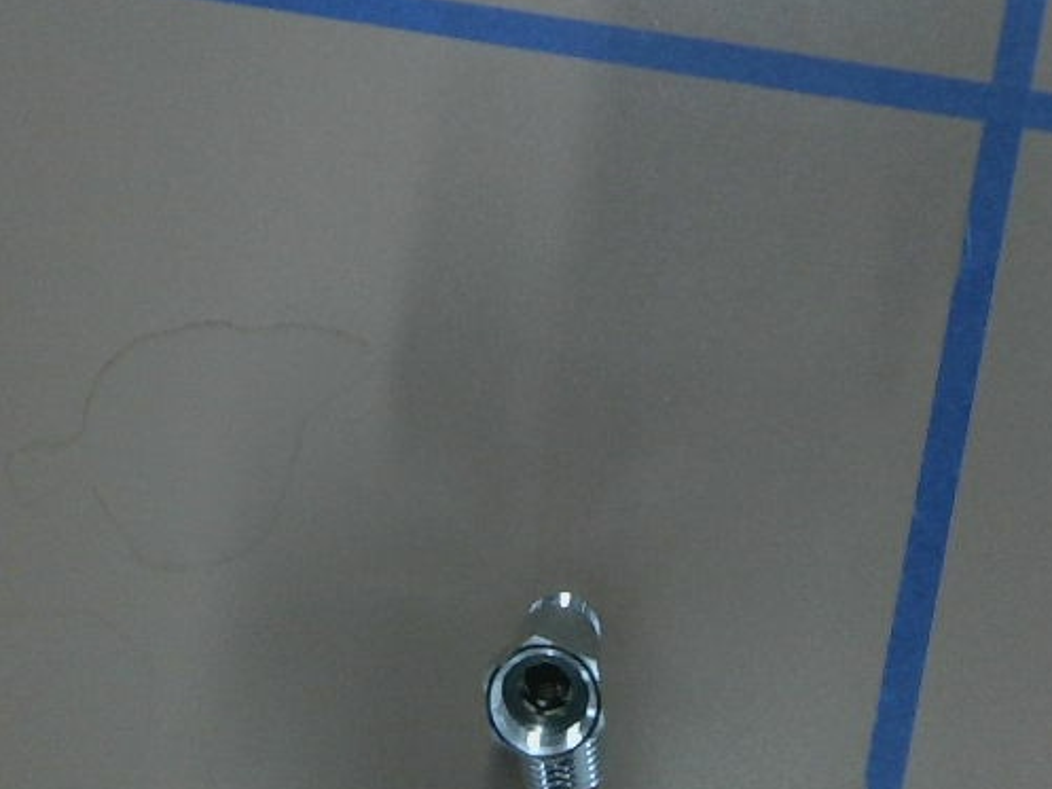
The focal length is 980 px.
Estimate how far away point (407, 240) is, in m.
0.26
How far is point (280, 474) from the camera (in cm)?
26.6
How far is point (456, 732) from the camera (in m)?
0.26
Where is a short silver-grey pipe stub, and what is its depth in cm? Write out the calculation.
Position in the image: (542, 692)
Edge pixels: (488, 698), (602, 693)
Size in the image = √((602 - 488)² + (698 - 693)²) = 114 px
True size ≈ 2.4 cm
Distance from the camera = focal length · true size / size in the image = 980 · 2.4 / 114 = 20.6 cm
